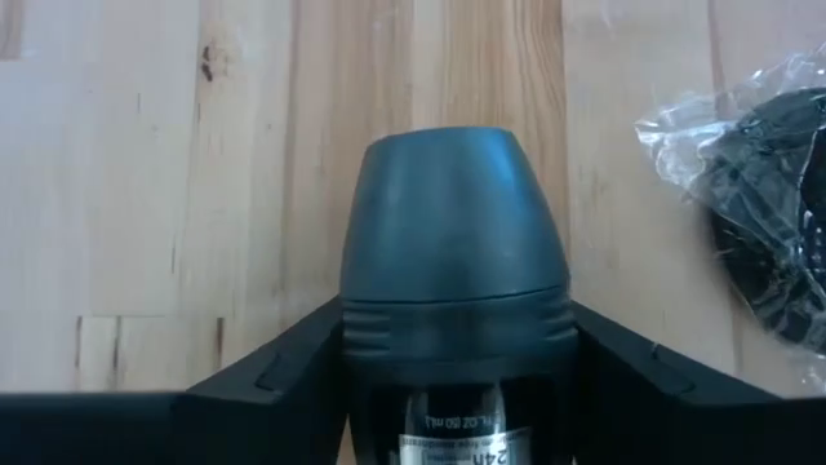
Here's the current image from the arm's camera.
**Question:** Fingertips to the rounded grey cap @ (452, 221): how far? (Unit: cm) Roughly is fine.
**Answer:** 4 cm from the fingertips.

